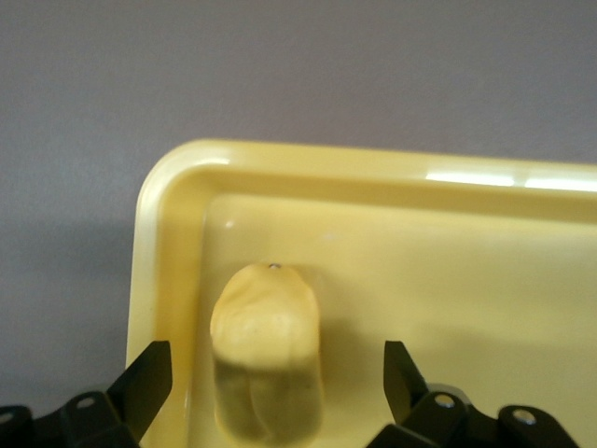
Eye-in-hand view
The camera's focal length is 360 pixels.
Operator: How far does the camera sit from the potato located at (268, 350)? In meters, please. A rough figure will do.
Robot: about 0.16 m
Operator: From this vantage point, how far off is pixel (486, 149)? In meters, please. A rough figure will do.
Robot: about 0.19 m
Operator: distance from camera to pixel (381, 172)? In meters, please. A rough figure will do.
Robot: about 0.17 m
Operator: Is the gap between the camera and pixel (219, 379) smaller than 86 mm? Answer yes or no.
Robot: no
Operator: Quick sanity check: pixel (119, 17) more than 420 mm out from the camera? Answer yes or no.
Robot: no
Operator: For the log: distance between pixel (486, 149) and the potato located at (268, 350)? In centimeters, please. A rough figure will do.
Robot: about 15 cm
